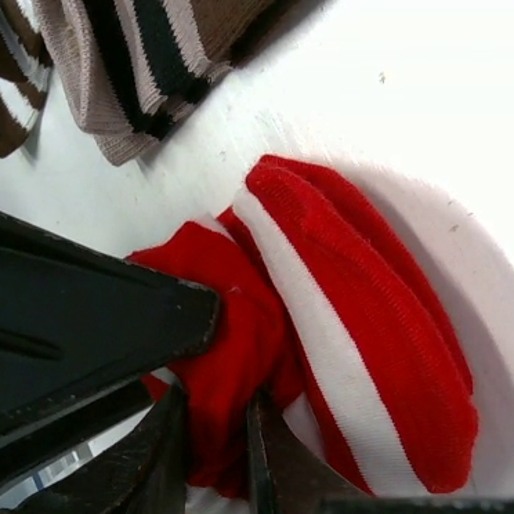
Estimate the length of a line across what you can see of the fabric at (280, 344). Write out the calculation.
Real span ≈ 6.2 cm
Edges: (170, 375), (438, 302)
Span in the image = √((438 - 170)² + (375 - 302)²) = 278 px
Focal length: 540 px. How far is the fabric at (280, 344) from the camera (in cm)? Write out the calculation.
Depth = focal length · real span / span in the image = 540 · 6.2 / 278 = 12.0 cm
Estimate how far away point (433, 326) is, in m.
0.103
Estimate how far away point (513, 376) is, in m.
0.107
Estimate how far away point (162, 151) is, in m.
0.168
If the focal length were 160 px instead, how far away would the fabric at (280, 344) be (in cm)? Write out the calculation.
Depth = focal length · real span / span in the image = 160 · 6.2 / 278 = 3.6 cm
